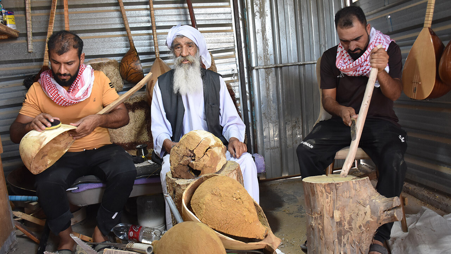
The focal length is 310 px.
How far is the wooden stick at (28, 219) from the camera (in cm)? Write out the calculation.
Edges: (12, 212), (44, 223)
True span ≈ 33.9 cm
Apparent span = √((44 − 12)² + (223 − 212)²) = 34 px
Distance from the camera = focal length × true span / apparent span = 310 × 33.9 / 34 = 309.1 cm
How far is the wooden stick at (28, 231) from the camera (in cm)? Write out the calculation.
Edges: (13, 221), (39, 241)
True span ≈ 32.2 cm
Apparent span = √((39 − 13)² + (241 − 221)²) = 33 px
Distance from the camera = focal length × true span / apparent span = 310 × 32.2 / 33 = 302.5 cm
